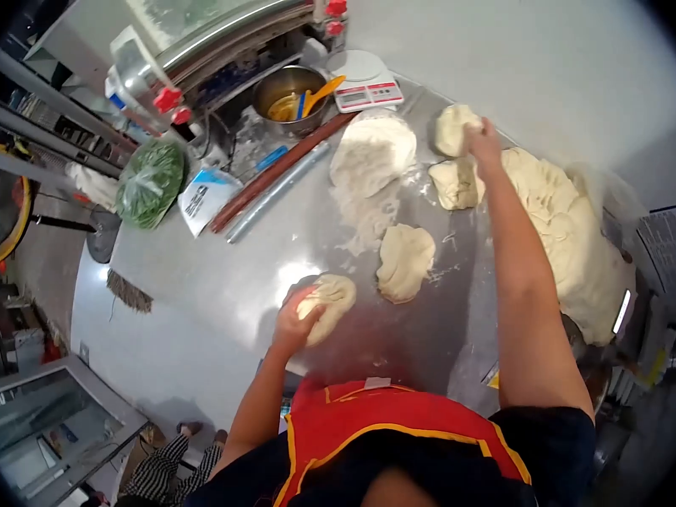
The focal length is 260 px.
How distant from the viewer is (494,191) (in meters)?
0.343

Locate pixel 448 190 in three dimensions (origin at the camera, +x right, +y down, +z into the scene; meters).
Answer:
(0.238, -0.137, 0.515)

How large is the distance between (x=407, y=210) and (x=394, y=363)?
1.125ft

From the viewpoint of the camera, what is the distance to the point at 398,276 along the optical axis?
1.615 feet

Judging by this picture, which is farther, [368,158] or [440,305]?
[440,305]

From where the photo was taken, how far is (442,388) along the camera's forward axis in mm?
544

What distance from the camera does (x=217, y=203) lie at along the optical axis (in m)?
0.492

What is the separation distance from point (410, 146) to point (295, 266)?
35.1 cm

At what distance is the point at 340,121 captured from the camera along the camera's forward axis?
520 millimetres

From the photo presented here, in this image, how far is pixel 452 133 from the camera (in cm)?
44.4

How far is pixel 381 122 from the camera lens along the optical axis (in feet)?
1.622

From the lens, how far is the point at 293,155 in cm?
51.8

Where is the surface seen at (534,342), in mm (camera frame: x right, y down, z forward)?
(220, 98, 215)

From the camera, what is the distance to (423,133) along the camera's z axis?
55.7cm

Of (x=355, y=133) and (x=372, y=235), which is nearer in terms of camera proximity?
(x=355, y=133)

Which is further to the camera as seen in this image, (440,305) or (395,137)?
(440,305)

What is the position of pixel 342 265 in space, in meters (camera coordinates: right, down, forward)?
(0.009, 0.024, 0.536)

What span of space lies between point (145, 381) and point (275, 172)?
63.48 inches

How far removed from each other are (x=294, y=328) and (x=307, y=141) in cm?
37.6

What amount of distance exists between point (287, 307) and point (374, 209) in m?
0.266

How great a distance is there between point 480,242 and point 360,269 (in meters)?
0.305
